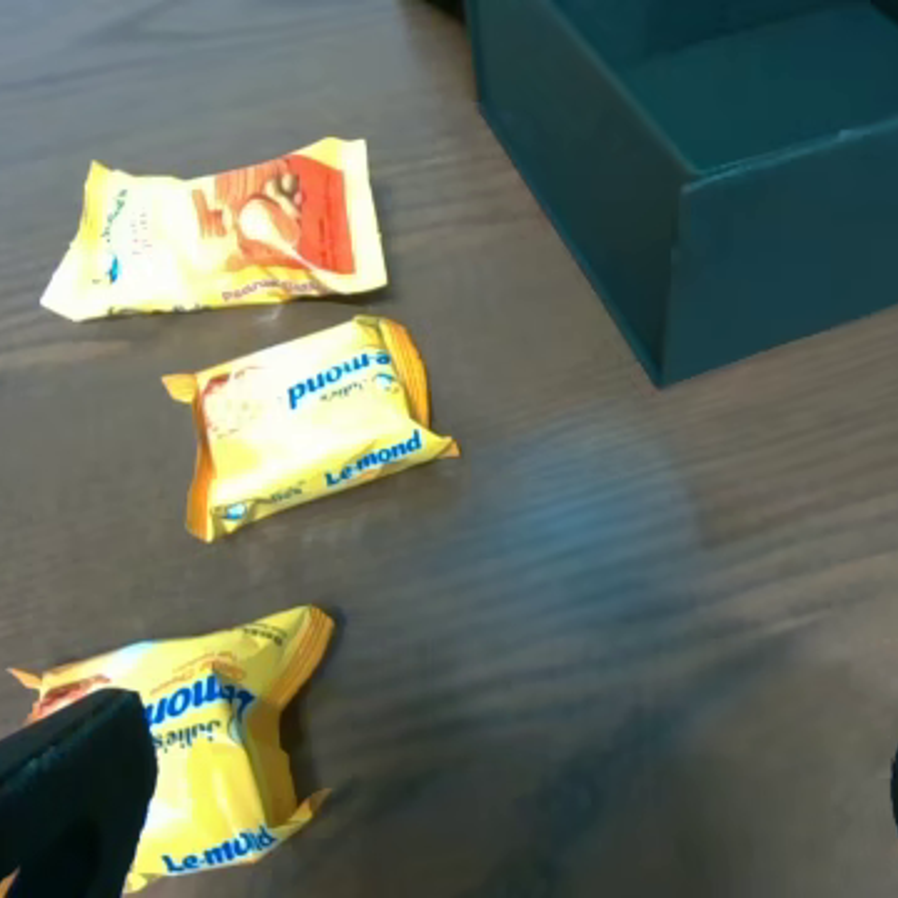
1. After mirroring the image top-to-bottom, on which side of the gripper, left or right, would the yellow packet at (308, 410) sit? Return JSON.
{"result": "left"}
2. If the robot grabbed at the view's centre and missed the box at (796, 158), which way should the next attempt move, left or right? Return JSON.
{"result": "right"}
